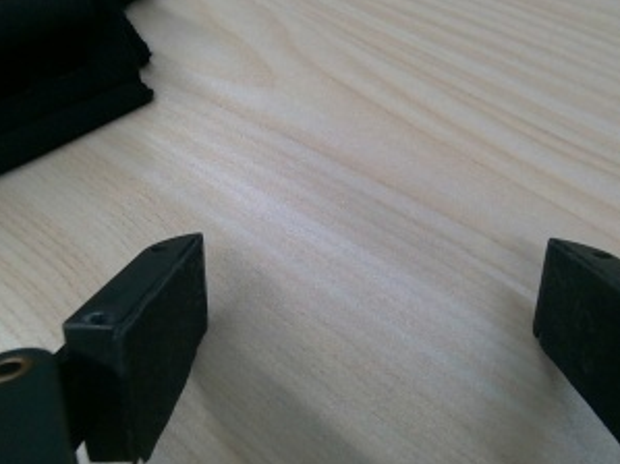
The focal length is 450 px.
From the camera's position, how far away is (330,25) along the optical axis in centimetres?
15.7

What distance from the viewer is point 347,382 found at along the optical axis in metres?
0.100

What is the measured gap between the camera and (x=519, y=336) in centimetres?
10.4

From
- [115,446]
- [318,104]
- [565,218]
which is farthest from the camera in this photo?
[318,104]

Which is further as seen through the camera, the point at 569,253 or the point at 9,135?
the point at 9,135

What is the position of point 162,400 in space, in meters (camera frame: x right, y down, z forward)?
(-0.022, 0.026, 0.069)

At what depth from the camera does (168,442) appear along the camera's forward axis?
0.096m

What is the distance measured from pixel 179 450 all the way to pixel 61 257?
0.058 meters

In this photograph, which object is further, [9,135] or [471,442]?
[9,135]

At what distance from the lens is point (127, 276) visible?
7.0 centimetres

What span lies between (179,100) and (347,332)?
0.089 m

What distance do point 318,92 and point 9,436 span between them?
0.394ft

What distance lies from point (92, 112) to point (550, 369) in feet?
0.462

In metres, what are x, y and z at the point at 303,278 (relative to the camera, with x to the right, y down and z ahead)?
(-0.001, 0.012, 0.113)

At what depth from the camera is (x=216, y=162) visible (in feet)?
0.427

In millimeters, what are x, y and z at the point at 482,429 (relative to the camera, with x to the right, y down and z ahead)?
(37, 42, 94)

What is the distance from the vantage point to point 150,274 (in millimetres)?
71

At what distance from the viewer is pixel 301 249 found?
11.6 centimetres

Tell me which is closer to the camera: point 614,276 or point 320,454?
point 614,276

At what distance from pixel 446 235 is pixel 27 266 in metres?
0.108

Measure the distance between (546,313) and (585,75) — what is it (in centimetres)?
9.8

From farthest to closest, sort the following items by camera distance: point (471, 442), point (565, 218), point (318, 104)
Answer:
point (318, 104) → point (565, 218) → point (471, 442)

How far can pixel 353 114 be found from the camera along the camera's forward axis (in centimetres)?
13.7
